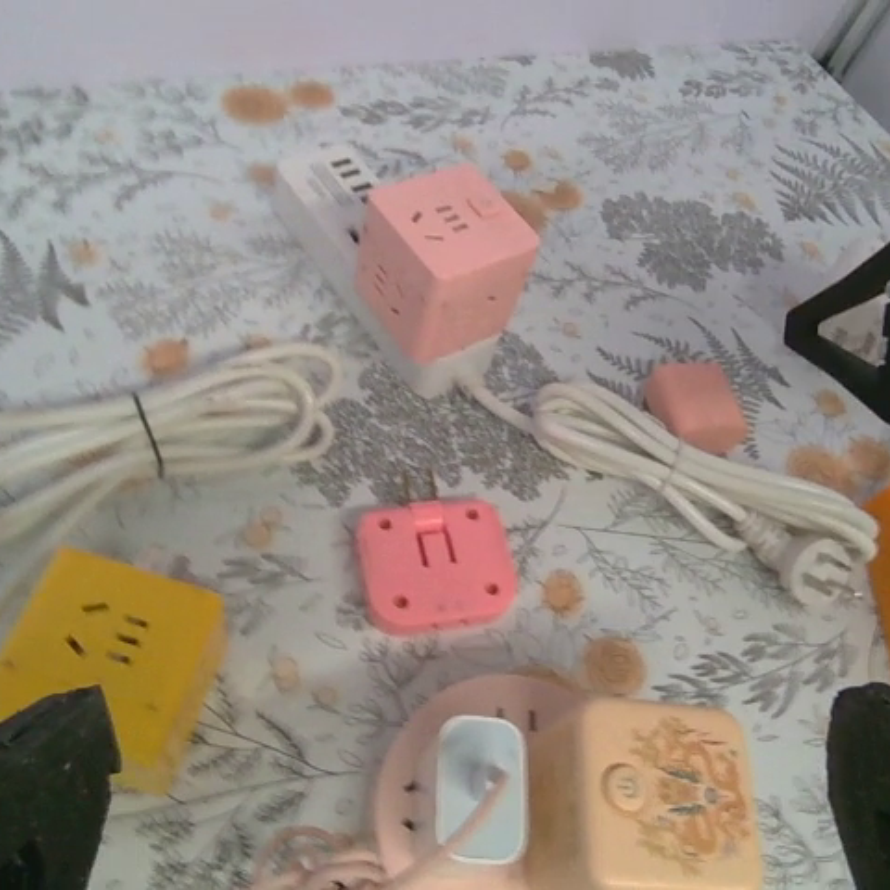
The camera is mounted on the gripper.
What are the coordinates, in millimeters, of the yellow cube adapter in a camera-centered frame with axes x forward, y left, z up? Answer: 260, 109, -61
Along the camera's axes (x forward, y left, z up), how many millimeters is the white power strip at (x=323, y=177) from the gripper's fingertips in x, in y, and in z? Make each value positive if it lies on that axis's positive side of the fingertips. Answer: 347, 72, 181
camera frame (x forward, y left, z up): where is the pink plug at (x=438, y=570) relative to the fingertip point, in millimeters? Answer: 248, 7, -20
